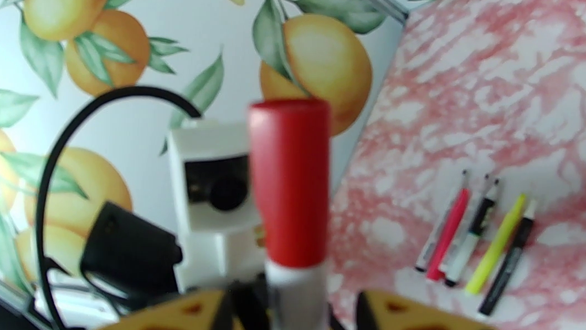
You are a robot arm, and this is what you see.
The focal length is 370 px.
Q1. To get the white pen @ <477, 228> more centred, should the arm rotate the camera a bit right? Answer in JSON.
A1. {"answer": "yes"}

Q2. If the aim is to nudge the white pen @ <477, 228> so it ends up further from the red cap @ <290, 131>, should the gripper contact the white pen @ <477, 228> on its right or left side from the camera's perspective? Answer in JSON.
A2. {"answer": "left"}

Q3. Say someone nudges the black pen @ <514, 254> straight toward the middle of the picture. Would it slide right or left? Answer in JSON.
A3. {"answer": "left"}

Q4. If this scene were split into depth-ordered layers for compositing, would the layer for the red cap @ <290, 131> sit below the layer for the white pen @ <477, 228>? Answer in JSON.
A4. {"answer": "no"}

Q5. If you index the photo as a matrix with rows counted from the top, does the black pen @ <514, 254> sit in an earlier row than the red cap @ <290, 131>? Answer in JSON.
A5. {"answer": "no"}

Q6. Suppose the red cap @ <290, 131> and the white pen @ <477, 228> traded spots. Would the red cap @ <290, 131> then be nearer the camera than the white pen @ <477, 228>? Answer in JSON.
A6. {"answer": "no"}

